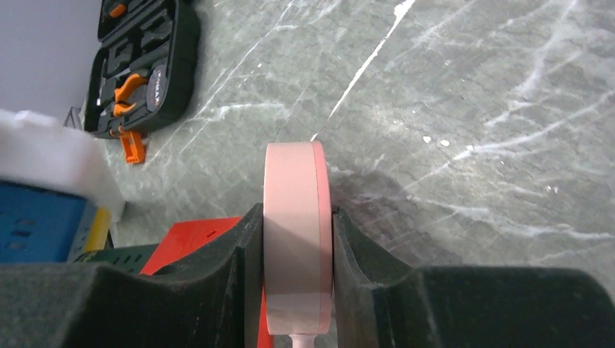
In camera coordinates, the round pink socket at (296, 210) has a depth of 5 inches.
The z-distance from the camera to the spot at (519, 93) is 6 inches.
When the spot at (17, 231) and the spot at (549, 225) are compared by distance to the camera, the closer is the spot at (549, 225).
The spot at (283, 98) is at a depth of 10 inches.
